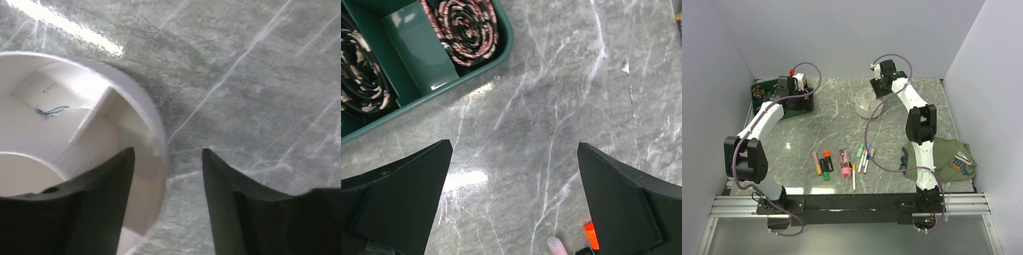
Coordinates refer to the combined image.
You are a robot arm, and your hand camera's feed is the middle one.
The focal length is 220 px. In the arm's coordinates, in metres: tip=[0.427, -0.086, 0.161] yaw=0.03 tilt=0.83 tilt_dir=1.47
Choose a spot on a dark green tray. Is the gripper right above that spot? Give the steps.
Dark green tray: pixel (415, 45)
Going straight down, the gripper lands at: (504, 126)
Gap right in the picture ~ -0.108 m
Gap up in the picture ~ 0.100 m
Picture right, in the arm's axes = (cos(yaw), sin(yaw)) = (cos(0.03), sin(0.03)) = (1.000, 0.030)
Picture up, in the arm's axes = (-sin(yaw), cos(yaw)) = (-0.030, 1.000)
Move = gap right * picture right + gap up * picture up = -0.108 * (1.000, 0.030) + 0.100 * (-0.030, 1.000) = (-0.111, 0.097) m
Goal = tip + move = (0.427, -0.086) + (-0.111, 0.097) = (0.316, 0.011) m
Distance to move = sqrt((-0.111)**2 + 0.097**2) = 0.147 m
Lined up (within 0.02 m)? 0.147 >= 0.02, so no
